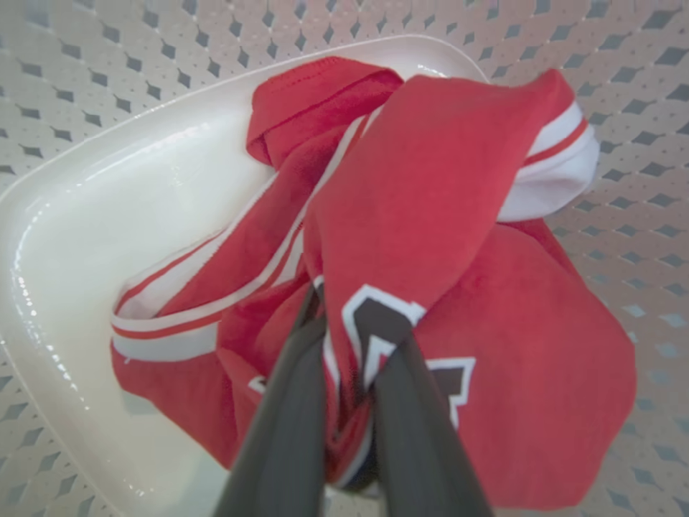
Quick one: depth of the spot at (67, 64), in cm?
10.3

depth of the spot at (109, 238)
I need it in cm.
16.3

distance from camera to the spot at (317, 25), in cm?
13.2

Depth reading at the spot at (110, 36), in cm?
10.2

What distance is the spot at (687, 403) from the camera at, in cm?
11.7

